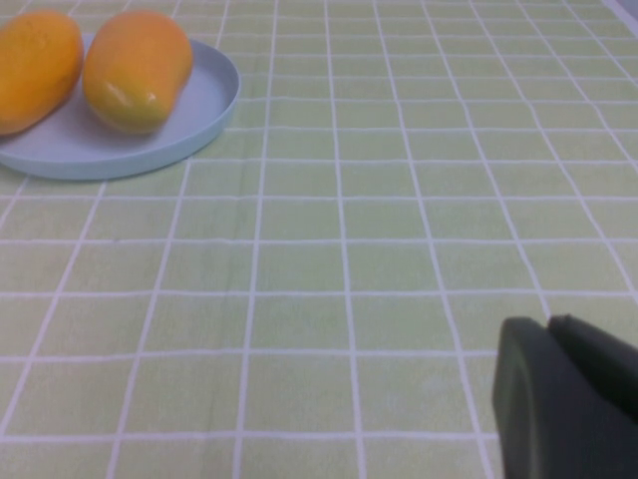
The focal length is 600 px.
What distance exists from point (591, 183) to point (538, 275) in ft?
0.330

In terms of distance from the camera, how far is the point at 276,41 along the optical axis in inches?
21.36

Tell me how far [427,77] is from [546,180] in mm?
153

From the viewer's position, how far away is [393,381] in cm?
26.8

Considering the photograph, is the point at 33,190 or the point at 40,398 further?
the point at 33,190

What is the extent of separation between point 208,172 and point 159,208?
0.045 m

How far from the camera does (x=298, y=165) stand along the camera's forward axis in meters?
0.396

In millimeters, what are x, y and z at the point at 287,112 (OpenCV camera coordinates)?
(-22, -104, 447)

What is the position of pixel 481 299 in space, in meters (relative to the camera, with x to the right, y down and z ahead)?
(0.083, 0.024, 0.306)

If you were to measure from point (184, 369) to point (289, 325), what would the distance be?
0.174ft

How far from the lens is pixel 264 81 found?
19.05 inches

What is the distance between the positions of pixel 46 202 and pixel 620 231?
1.099 ft

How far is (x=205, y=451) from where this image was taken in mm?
243

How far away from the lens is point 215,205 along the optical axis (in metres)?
0.362

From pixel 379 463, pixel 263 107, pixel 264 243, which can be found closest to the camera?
pixel 379 463

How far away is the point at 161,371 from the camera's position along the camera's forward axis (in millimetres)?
272

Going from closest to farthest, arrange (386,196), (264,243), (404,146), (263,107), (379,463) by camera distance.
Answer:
1. (379,463)
2. (264,243)
3. (386,196)
4. (404,146)
5. (263,107)

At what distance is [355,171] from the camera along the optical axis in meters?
0.391

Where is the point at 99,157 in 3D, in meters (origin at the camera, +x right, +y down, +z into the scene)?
(-0.142, -0.062, 0.396)

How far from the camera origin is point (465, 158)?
40.3 cm

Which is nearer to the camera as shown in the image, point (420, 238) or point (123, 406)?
point (123, 406)

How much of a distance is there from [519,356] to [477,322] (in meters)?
0.196

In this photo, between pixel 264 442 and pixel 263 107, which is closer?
pixel 264 442
